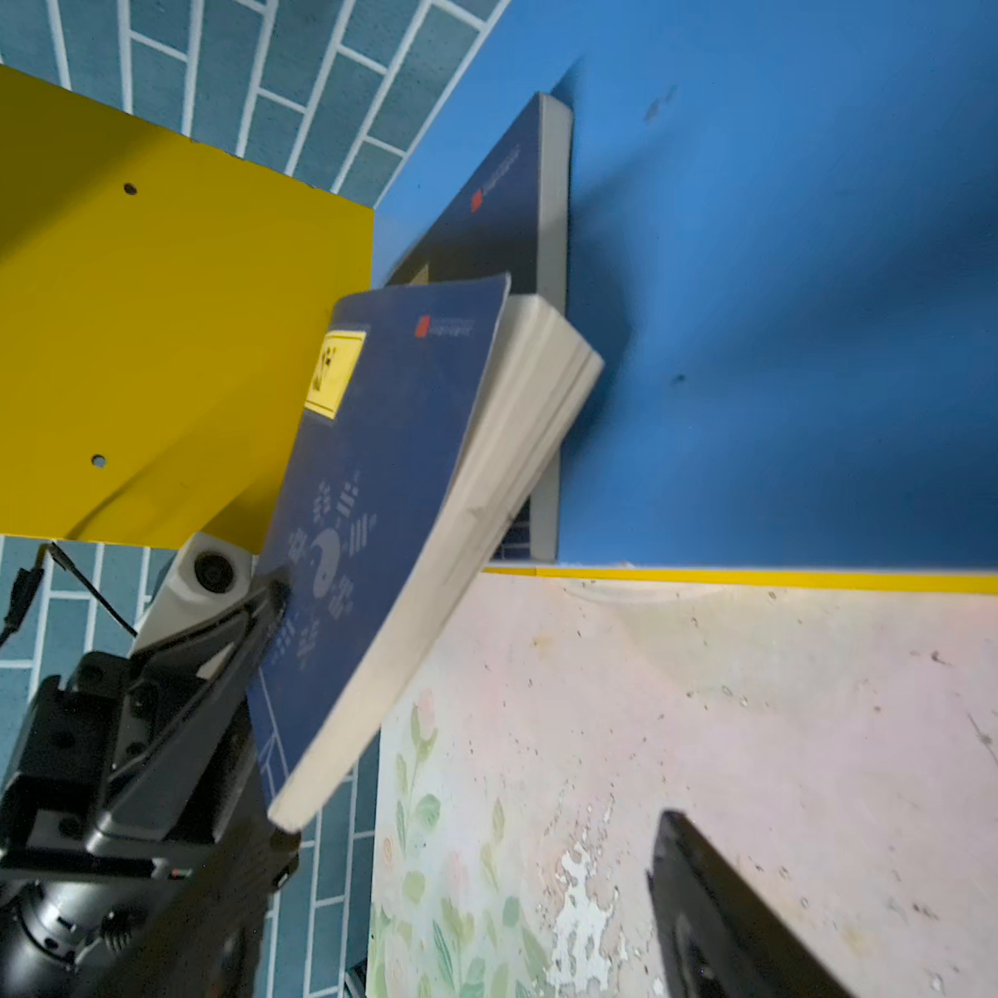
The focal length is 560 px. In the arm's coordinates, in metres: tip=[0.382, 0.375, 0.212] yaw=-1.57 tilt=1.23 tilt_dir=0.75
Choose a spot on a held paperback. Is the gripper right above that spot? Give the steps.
Held paperback: at (380, 483)
Where the gripper would land: (991, 776)
Gap right in the picture ≈ -0.040 m
Gap up in the picture ≈ 0.072 m
Picture right, in the arm's axes = (cos(yaw), sin(yaw)) = (cos(-1.57), sin(-1.57)) = (0.001, -1.000)
Picture up, in the arm's axes = (-sin(yaw), cos(yaw)) = (1.000, 0.001)
Move = gap right · picture right + gap up · picture up = -0.040 · (0.001, -1.000) + 0.072 · (1.000, 0.001) = (0.072, 0.040) m
Target = tip + move = (0.382, 0.375) + (0.072, 0.040) = (0.454, 0.415) m
Distance to move = √(0.072² + 0.040²) = 0.082 m
Lined up (within 0.02 m)? 0.082 ≥ 0.02, so no
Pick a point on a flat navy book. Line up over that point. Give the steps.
Flat navy book: at (509, 190)
Where the gripper would land: (991, 776)
Gap right in the picture ≈ -0.025 m
Gap up in the picture ≈ 0.167 m
Picture right, in the arm's axes = (cos(yaw), sin(yaw)) = (cos(-1.57), sin(-1.57)) = (0.001, -1.000)
Picture up, in the arm's axes = (-sin(yaw), cos(yaw)) = (1.000, 0.001)
Move = gap right · picture right + gap up · picture up = -0.025 · (0.001, -1.000) + 0.167 · (1.000, 0.001) = (0.167, 0.025) m
Target = tip + move = (0.382, 0.375) + (0.167, 0.025) = (0.549, 0.400) m
Distance to move = √(0.167² + 0.025²) = 0.169 m
Lined up to begin with (within 0.02 m)? 0.169 ≥ 0.02, so no
